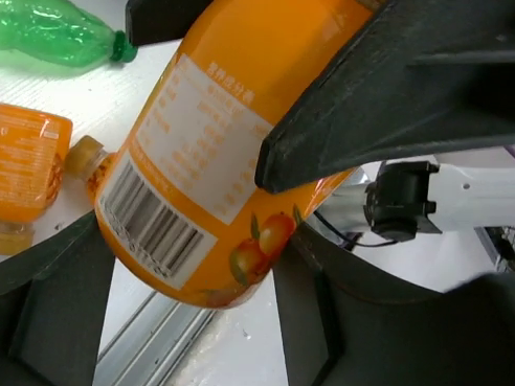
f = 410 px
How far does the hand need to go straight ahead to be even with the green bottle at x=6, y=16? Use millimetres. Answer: 215
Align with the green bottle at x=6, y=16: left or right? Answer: left
